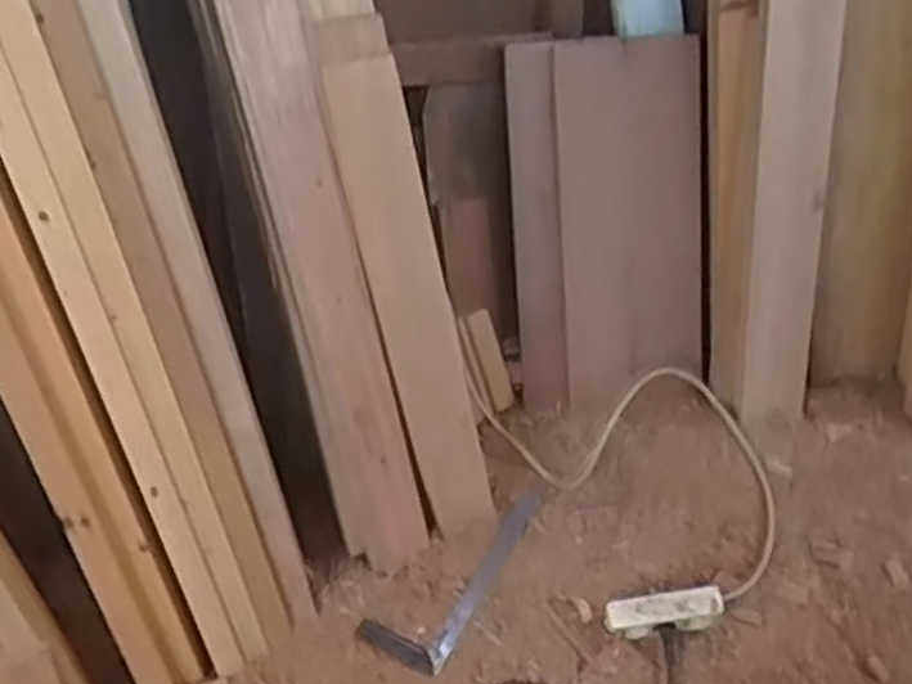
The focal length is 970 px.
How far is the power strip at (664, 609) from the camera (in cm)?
132.1
